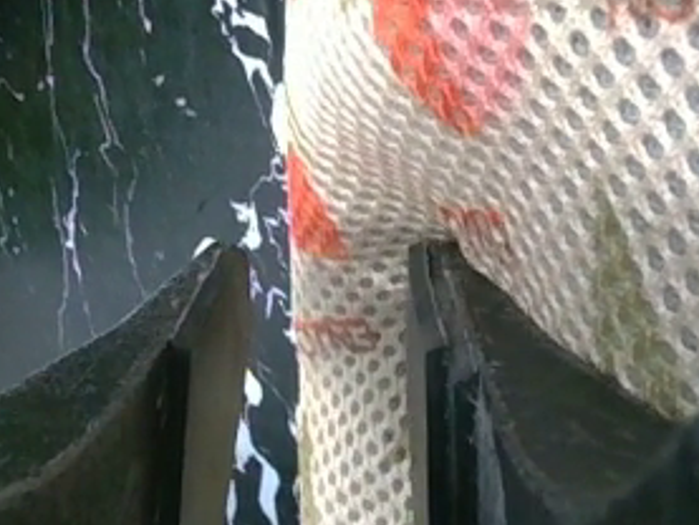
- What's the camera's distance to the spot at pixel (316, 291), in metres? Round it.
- 0.16 m.
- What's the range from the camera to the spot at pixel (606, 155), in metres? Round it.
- It's about 0.10 m away.
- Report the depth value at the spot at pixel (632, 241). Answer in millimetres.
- It's roughly 105 mm from the lens.
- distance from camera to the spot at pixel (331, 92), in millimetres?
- Estimated at 135 mm.
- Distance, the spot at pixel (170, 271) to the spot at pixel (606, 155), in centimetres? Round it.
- I get 15 cm.
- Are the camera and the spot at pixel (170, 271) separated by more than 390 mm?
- no
